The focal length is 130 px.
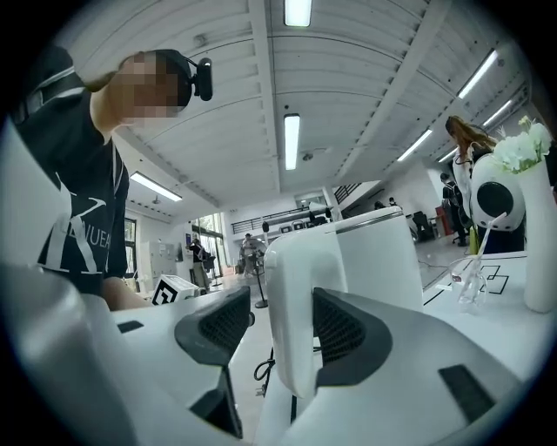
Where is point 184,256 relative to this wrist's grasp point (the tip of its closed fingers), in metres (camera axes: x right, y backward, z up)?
(-3.259, -3.721, -1.060)

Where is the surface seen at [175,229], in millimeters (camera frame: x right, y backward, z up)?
(-3957, -4201, -215)

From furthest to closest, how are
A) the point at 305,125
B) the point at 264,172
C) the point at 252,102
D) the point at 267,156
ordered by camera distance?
the point at 264,172 → the point at 267,156 → the point at 305,125 → the point at 252,102

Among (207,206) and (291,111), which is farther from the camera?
(207,206)

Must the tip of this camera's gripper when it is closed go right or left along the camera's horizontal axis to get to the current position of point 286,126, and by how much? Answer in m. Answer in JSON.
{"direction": "right", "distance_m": 0.095}

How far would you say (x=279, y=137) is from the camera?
2.107m

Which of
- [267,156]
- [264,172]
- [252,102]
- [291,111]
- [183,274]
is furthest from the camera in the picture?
[183,274]

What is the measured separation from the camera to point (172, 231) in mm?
4054

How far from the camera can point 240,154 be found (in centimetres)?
233.4

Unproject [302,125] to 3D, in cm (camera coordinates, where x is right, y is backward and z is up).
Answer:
(38.3, -194.2, 168.6)

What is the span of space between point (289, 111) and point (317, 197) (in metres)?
4.233

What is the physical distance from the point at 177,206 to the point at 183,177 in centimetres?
165.7

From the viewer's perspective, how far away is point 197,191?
9.670 feet

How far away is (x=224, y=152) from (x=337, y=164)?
2.866 m

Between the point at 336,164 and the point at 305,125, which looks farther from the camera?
the point at 336,164

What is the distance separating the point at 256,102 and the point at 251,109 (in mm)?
127

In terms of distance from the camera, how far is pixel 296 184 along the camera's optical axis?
401.6 cm

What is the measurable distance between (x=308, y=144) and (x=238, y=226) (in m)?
4.609

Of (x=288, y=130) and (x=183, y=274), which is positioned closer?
(x=288, y=130)

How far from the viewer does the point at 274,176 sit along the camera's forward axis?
3.177m

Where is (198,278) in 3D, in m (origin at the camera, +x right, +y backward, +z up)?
(-2.680, -3.757, -1.798)

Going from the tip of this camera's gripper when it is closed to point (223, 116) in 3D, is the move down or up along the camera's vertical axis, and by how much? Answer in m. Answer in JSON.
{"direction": "up", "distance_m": 1.576}

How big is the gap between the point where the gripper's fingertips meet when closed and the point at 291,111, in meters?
2.323

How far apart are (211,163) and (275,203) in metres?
3.854

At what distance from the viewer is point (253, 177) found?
3.180 metres

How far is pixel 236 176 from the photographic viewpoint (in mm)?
2964

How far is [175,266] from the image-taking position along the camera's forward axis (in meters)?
3.282
